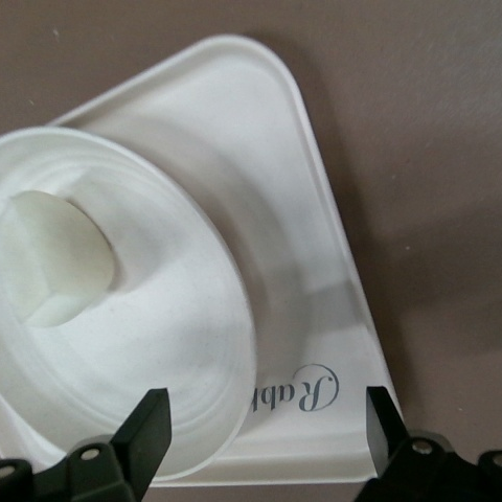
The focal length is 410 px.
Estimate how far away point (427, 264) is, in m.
0.173
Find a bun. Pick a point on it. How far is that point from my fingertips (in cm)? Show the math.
Where the fingertips would meet: at (267, 400), depth: about 16.4 cm
Bun: at (56, 256), depth: about 20.4 cm
Forward = object depth - fingertip depth = 20.4 - 16.4 = 4.0 cm
Right of the fingertips: about -10.9 cm
Down from the fingertips: about -5.8 cm
Straight-line distance = sqrt(forward^2 + right^2 + down^2) = sqrt(4.0^2 + (-10.9)^2 + (-5.8)^2) = 13.0 cm
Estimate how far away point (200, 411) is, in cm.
23.1
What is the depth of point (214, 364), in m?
0.220
